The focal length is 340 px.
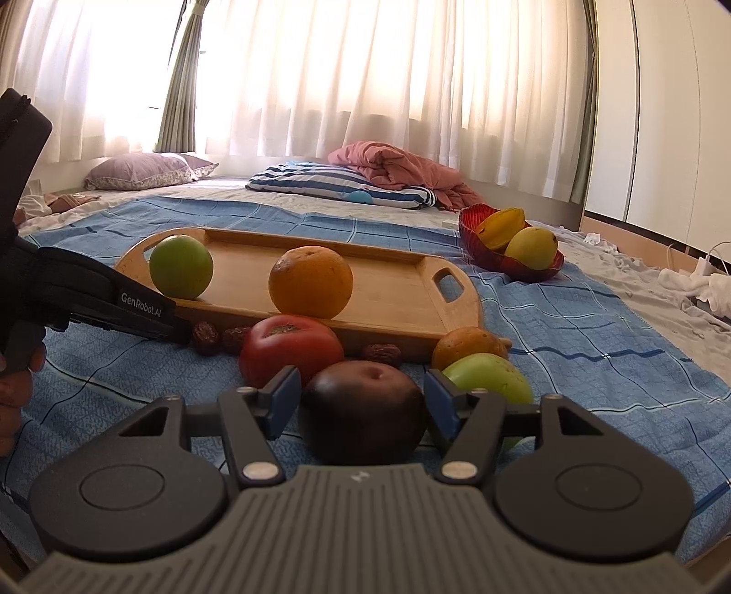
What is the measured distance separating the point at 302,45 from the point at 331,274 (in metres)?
1.78

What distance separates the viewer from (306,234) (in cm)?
59.6

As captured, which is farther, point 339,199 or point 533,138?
point 533,138

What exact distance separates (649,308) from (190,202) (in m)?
0.99

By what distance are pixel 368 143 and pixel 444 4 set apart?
3.518ft

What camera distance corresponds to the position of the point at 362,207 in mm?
1086

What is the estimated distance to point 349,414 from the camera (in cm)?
11.9

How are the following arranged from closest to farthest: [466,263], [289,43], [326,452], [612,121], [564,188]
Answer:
[326,452] < [466,263] < [612,121] < [289,43] < [564,188]

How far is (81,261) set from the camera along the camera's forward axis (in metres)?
0.10

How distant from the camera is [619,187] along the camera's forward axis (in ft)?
3.81

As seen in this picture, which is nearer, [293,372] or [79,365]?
[293,372]

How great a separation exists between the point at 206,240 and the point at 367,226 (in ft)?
1.14

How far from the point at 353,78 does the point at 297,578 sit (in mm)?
1868

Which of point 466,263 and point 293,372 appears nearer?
point 293,372

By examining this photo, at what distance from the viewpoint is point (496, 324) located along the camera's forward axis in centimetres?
33.1

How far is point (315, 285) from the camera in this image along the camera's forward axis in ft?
0.82

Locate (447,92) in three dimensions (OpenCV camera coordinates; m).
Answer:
(0.445, -1.024, 1.510)

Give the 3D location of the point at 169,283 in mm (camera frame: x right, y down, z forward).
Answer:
(-158, -6, 250)

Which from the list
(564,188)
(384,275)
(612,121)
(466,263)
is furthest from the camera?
(564,188)

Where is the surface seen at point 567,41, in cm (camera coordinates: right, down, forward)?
(120.7, -146.2, 131.1)

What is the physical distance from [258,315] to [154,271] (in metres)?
0.10

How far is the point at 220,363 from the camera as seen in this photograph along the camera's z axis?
0.21 meters

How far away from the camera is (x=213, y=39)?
1.41 m
